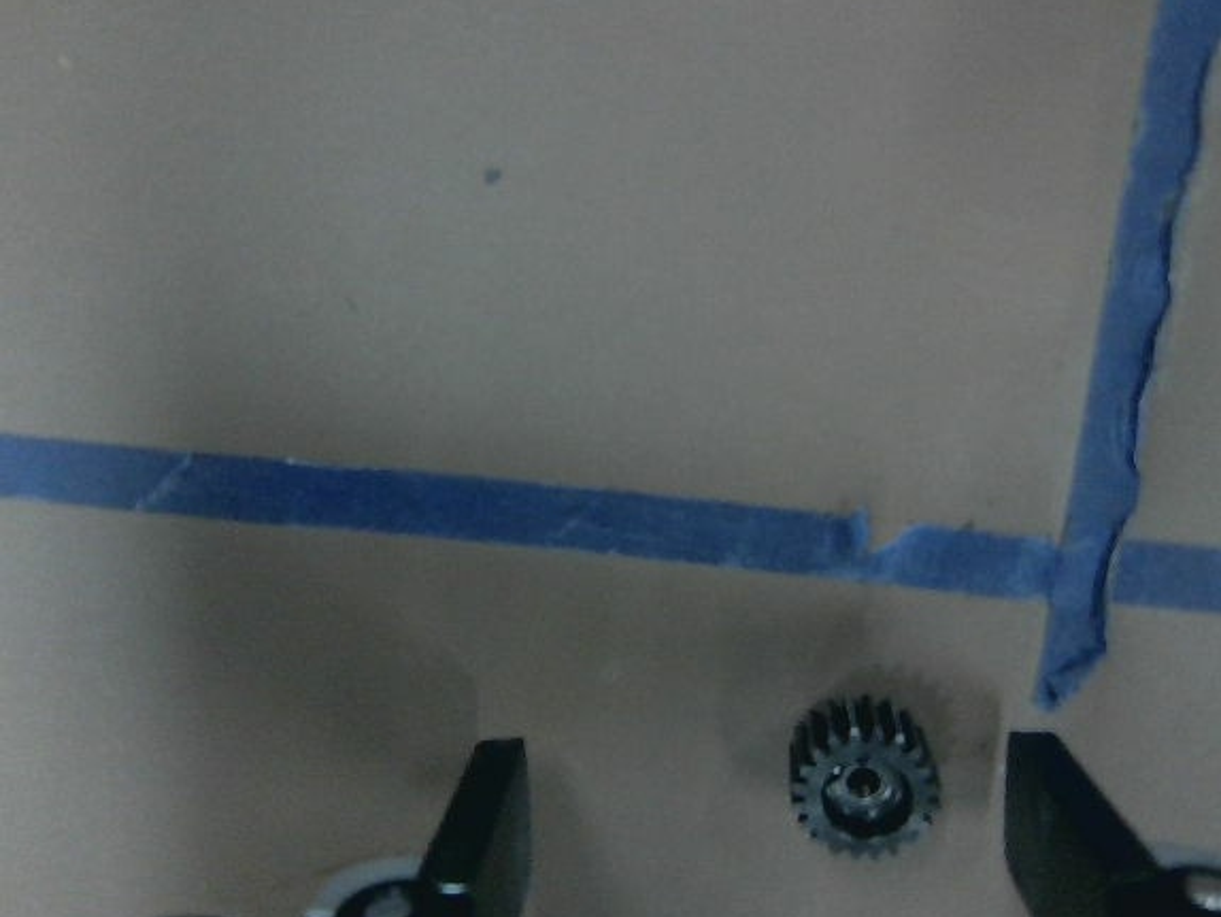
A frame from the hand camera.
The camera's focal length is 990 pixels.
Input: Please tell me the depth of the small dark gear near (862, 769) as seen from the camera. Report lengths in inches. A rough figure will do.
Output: ~6 inches
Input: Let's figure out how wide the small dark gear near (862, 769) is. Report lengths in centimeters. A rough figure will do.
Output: ~2 centimeters
